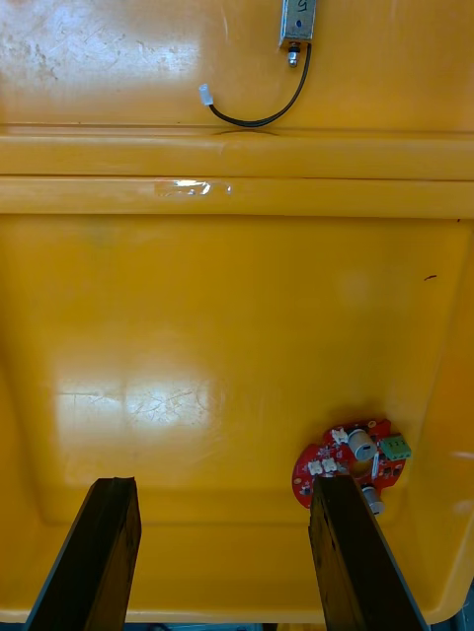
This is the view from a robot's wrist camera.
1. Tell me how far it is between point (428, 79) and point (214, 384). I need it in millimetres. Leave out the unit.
218
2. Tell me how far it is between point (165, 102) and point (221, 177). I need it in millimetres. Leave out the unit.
79
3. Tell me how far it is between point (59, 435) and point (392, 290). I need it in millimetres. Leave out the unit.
259
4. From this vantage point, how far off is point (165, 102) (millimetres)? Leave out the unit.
202
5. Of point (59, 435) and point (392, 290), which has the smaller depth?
point (392, 290)
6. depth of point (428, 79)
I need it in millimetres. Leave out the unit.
198
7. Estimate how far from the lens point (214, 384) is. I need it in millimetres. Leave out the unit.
272
